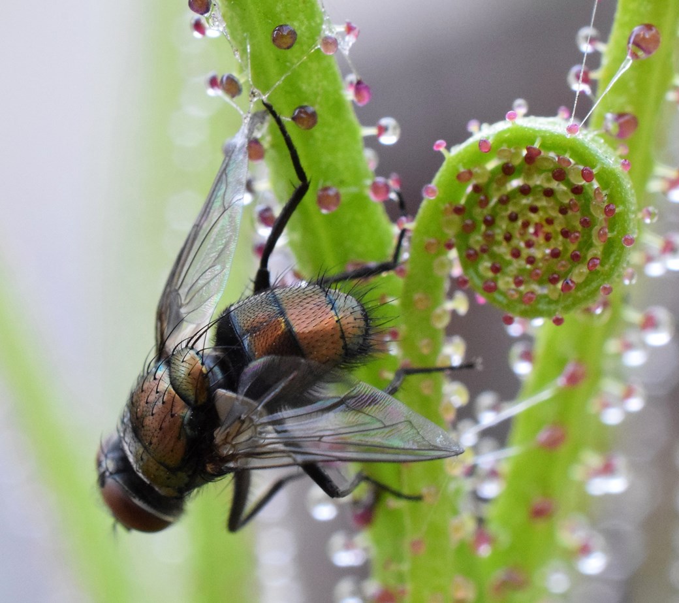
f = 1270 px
| sensor-to-surface at column 659, row 128 distance (metres) | 0.030 |
| distance camera to the fly at pixel column 253, row 375 (metres) | 0.034 |
| camera-to-surface at column 344, row 239 distance (metres) | 0.031 |
| camera-to-surface at column 200, row 100 distance (metres) | 0.040 |
| range to the surface at column 328, row 202 (metres) | 0.030 |
